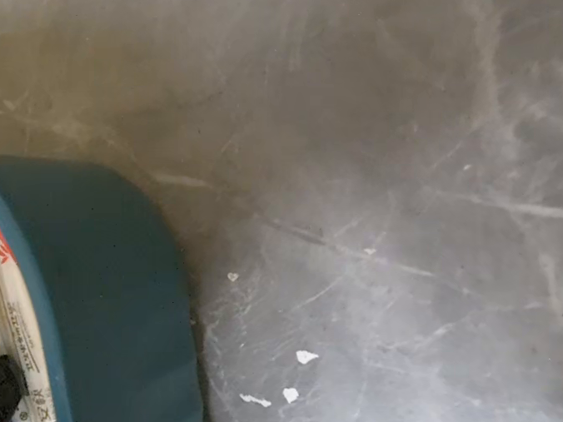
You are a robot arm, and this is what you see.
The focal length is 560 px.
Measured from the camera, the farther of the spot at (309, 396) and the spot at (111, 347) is the spot at (309, 396).
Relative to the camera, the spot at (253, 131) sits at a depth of 16cm.
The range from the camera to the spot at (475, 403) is 14cm.
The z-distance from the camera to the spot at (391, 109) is 15cm.
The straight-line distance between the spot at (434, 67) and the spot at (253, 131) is 5cm.
